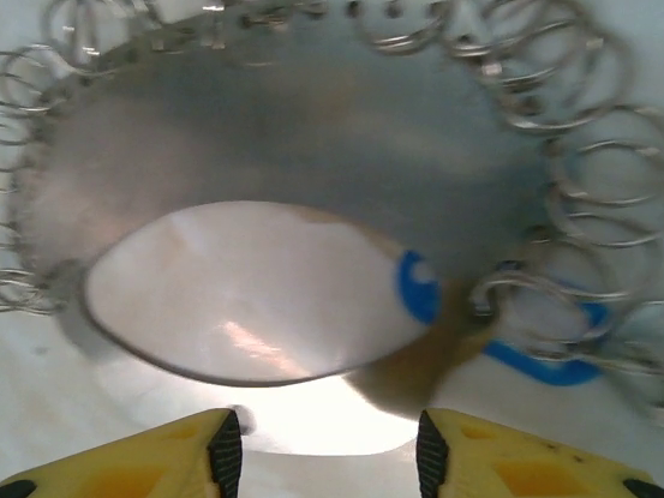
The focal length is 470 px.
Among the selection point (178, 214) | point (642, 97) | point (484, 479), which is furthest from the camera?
point (178, 214)

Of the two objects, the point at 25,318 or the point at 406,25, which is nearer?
the point at 406,25

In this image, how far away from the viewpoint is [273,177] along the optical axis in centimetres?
12.5

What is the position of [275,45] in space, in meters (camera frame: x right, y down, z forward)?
(-0.015, -0.053, 0.122)

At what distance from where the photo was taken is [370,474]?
4.80 inches

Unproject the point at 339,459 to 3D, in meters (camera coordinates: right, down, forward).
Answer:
(0.002, 0.056, 0.125)

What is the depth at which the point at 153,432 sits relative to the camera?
0.078m

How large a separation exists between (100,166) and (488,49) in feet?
0.383

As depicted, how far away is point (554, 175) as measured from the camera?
10.1 centimetres

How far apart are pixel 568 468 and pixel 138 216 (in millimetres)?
127

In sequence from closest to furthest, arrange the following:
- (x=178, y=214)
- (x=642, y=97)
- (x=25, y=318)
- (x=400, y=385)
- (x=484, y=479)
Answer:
(x=484, y=479)
(x=642, y=97)
(x=400, y=385)
(x=178, y=214)
(x=25, y=318)

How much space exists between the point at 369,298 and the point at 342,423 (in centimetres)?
3.4

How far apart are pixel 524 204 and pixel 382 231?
0.033 metres

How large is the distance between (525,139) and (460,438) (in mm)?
64

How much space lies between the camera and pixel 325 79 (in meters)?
0.118

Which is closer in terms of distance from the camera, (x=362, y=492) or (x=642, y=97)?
(x=642, y=97)

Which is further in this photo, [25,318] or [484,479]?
[25,318]

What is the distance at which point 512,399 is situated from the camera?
10.8cm

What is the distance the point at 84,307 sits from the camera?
15.4 centimetres

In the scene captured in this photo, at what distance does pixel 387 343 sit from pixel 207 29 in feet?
0.319

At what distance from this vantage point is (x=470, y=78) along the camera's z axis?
10.6 cm

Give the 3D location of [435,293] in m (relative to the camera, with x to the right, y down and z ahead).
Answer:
(0.024, 0.011, 0.112)

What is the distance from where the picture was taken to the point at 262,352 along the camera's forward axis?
13.1 centimetres
